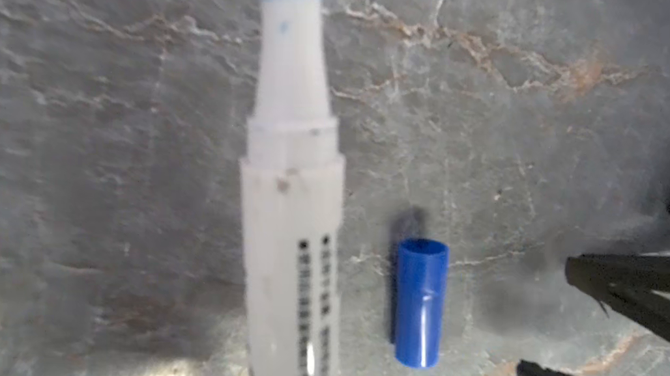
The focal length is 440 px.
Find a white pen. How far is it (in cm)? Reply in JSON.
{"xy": [292, 59], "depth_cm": 5.2}
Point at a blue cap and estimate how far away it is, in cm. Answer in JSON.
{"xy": [423, 254], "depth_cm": 12.4}
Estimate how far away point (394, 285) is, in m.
0.135
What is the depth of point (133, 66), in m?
0.096
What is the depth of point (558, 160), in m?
0.148
